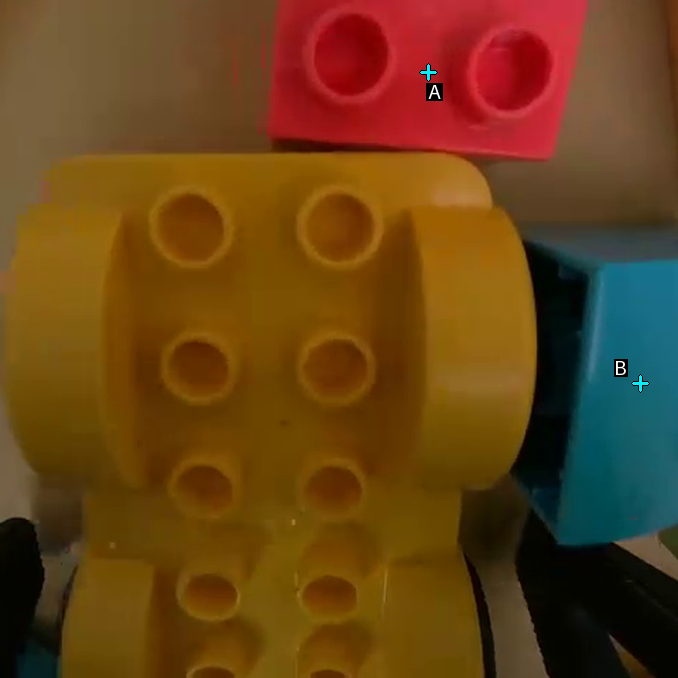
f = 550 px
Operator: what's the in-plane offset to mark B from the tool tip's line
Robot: I'd say 1.6 in right and 1.7 in up.
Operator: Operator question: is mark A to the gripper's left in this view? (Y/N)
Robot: N
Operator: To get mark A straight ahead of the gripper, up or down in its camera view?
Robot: It has to go up to point at mark A.
